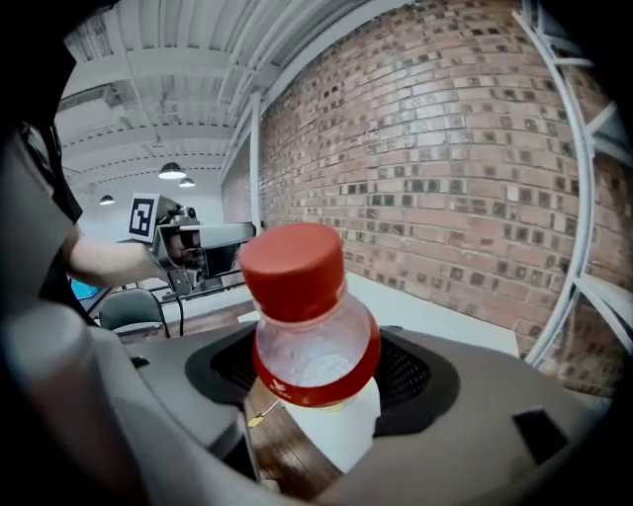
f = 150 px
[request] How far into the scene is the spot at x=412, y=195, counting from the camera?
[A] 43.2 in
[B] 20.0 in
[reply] B
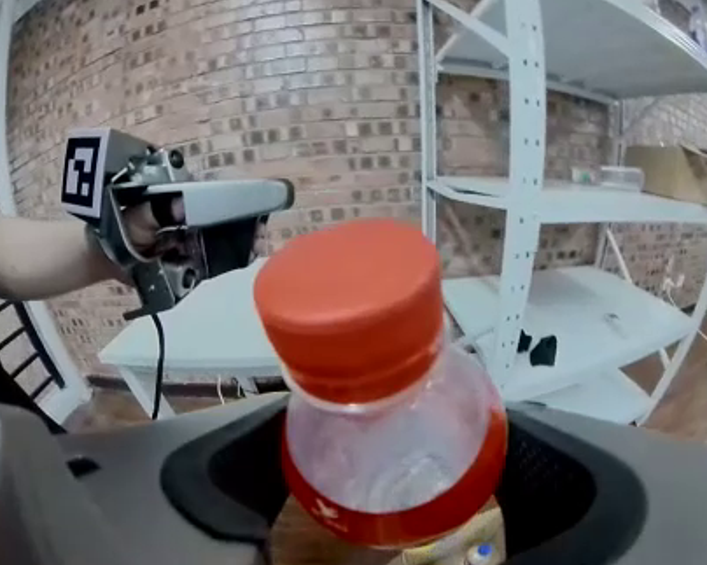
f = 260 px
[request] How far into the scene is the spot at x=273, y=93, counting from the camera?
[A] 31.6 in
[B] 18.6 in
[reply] A
